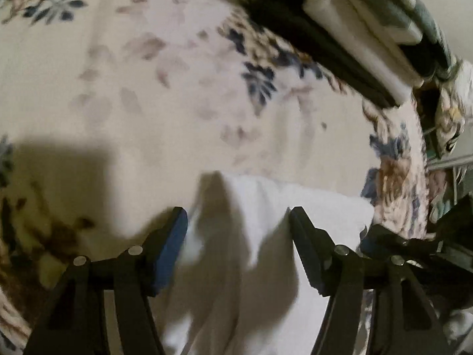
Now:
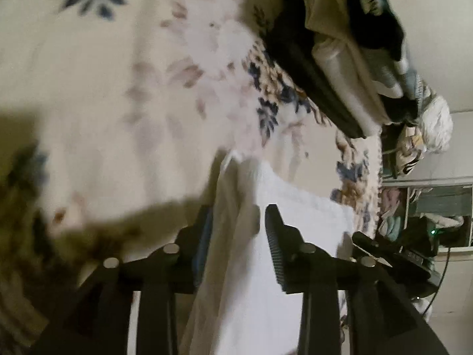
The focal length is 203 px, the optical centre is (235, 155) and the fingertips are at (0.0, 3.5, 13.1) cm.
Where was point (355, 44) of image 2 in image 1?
out of view
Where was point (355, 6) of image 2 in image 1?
out of view
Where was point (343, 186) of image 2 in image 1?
[382, 165]
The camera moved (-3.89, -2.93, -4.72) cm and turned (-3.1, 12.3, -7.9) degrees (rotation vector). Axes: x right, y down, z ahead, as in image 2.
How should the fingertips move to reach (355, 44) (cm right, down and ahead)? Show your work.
Same point in image 1: out of view, so can't triangulate
Depth by eye ≈ 18.8 cm
Right of the camera ≈ 14.6 cm
Down from the camera ≈ -13.5 cm
From the fingertips = (right, down, depth) - fingertips = (14.6, -13.5, 18.8) - (0.0, 3.5, 13.1) = (14.6, -17.0, 5.7) cm
Between the fingers? no
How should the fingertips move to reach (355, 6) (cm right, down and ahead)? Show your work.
Same point in image 1: out of view, so can't triangulate
Depth by eye ≈ 14.7 cm
Right of the camera ≈ 13.1 cm
Down from the camera ≈ -16.2 cm
From the fingertips = (right, down, depth) - fingertips = (13.1, -16.2, 14.7) - (0.0, 3.5, 13.1) = (13.1, -19.7, 1.6) cm
Between the fingers? no
